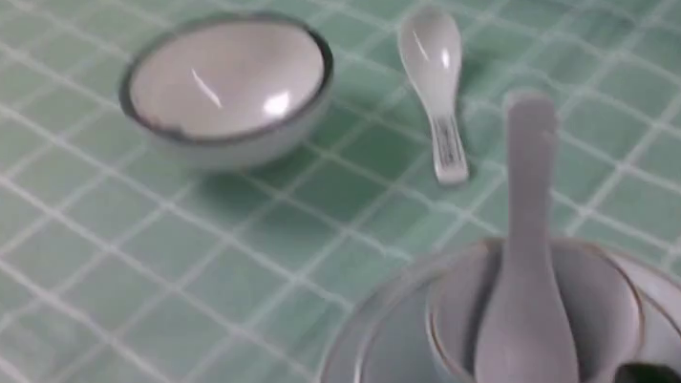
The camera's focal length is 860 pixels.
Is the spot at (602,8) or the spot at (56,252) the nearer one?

The spot at (56,252) is closer to the camera.

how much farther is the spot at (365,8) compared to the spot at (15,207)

The gap is 9 centimeters.

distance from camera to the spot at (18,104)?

About 56 centimeters.

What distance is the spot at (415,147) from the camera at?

I'd say 49 centimeters.

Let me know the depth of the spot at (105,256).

Roughly 46 centimeters from the viewpoint.

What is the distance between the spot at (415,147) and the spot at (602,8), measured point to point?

It comes to 17 centimeters.

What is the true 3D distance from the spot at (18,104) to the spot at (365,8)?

Around 23 centimeters, point to point.

